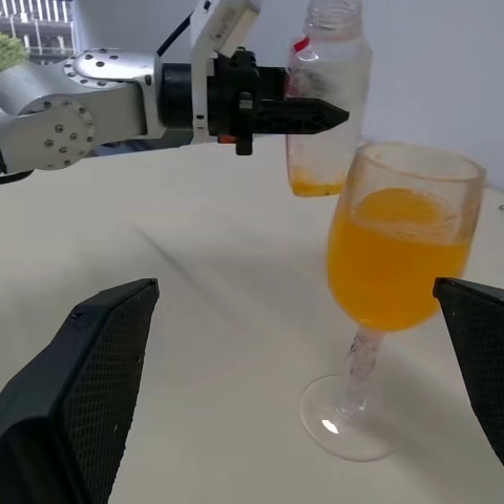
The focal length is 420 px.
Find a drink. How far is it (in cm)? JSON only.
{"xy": [397, 261], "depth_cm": 19.4}
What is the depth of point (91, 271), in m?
0.400
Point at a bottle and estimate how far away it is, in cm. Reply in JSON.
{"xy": [327, 95], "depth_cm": 30.8}
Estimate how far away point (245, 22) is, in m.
0.268
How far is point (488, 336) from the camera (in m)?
0.082
